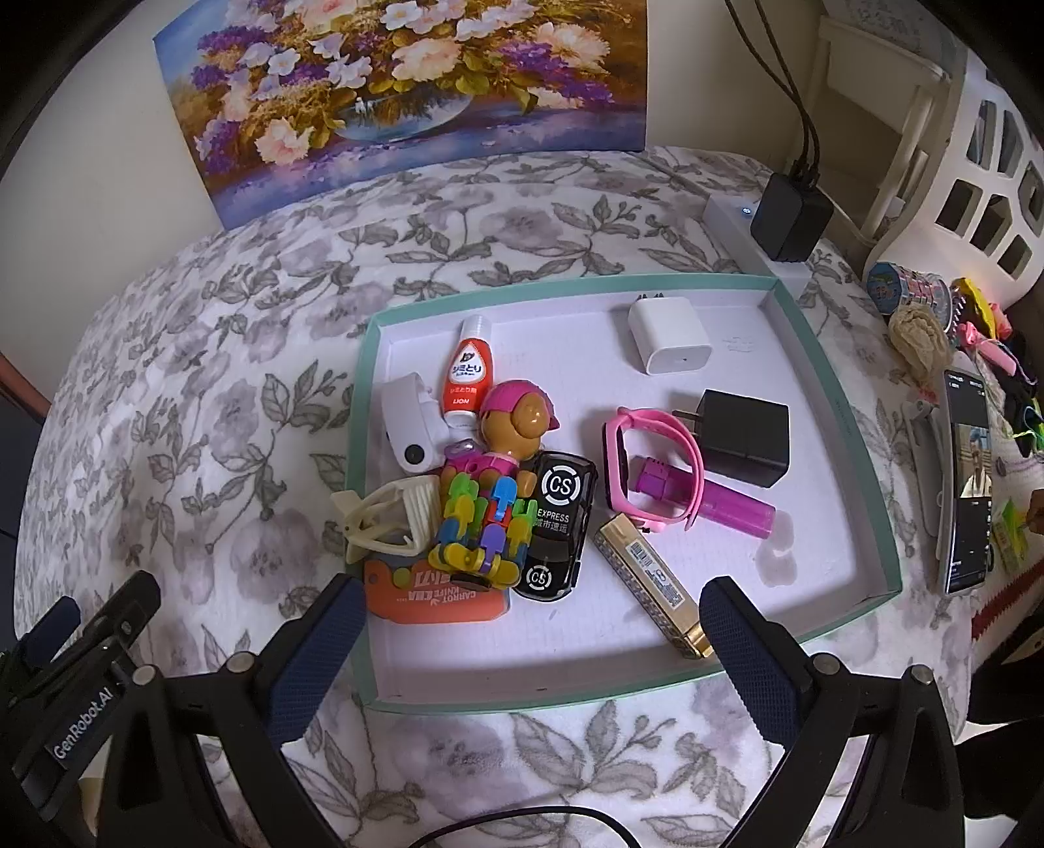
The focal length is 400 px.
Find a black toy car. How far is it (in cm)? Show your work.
Position in the image: (567, 478)
Opposite edges: (539, 600), (568, 453)
Size in pixels = √((568 − 539)² + (600 − 453)²) = 150 px
True size ≈ 6.9 cm
Distance = focal length × true size ÷ size in pixels = 400 × 6.9 ÷ 150 = 18.4 cm
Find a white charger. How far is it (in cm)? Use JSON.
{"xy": [669, 334], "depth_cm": 21.3}
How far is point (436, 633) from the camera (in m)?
0.184
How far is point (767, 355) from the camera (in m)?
0.235
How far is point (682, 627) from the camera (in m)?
0.158
